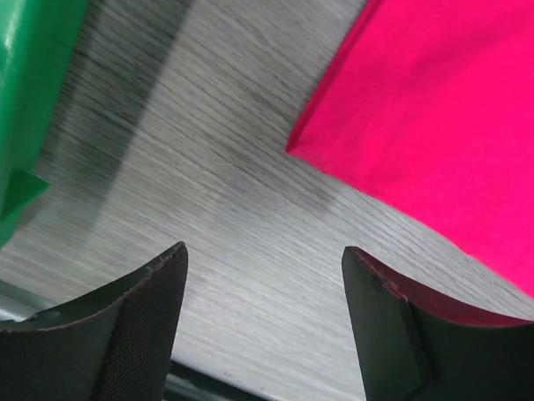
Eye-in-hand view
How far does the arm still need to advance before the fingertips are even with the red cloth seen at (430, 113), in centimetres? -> 4.2 cm
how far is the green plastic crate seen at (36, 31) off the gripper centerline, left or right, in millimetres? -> Left: 51 mm
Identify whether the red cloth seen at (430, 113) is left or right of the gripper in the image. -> Right
